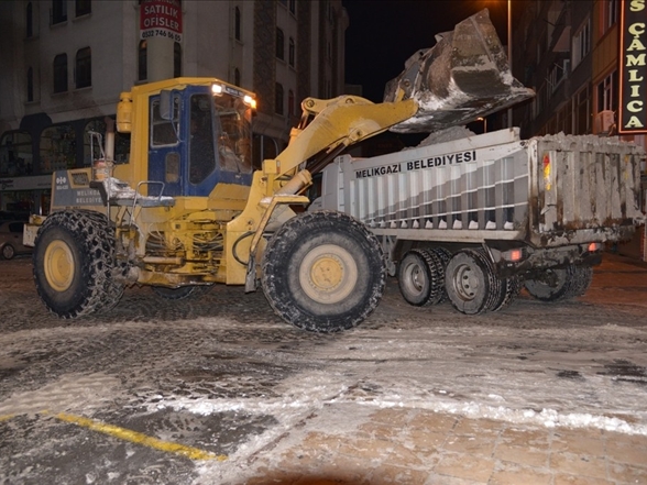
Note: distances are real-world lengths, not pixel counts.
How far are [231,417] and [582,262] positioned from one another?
21.3 feet

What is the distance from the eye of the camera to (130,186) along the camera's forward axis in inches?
322

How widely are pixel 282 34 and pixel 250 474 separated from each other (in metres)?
32.6

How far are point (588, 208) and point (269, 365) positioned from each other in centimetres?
521

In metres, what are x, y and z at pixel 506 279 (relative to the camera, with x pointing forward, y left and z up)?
(8.34, -2.68, -0.55)

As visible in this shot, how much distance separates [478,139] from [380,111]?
1443 millimetres

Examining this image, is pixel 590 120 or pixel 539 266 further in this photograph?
pixel 590 120

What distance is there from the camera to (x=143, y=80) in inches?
987

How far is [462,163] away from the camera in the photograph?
27.6 ft

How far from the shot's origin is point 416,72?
8.48 m

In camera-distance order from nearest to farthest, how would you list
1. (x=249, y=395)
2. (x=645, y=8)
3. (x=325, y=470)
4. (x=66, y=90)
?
(x=325, y=470), (x=249, y=395), (x=645, y=8), (x=66, y=90)

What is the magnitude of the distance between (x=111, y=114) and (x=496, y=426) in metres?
25.3

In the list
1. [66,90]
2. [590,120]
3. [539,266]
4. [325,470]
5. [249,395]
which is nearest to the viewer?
[325,470]

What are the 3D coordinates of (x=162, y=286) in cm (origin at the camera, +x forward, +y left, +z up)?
(900, 255, -70)

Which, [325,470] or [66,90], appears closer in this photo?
[325,470]

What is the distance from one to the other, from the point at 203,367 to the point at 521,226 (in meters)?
4.52

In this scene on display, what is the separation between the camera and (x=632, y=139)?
17.4m

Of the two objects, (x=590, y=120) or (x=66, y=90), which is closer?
(x=590, y=120)

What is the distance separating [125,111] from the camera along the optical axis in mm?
8174

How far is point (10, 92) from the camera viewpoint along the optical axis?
98.3ft

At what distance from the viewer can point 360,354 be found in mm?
6210

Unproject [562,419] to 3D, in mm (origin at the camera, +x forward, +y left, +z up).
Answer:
(4303, -1802, -1334)

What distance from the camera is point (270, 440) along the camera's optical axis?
13.1 feet
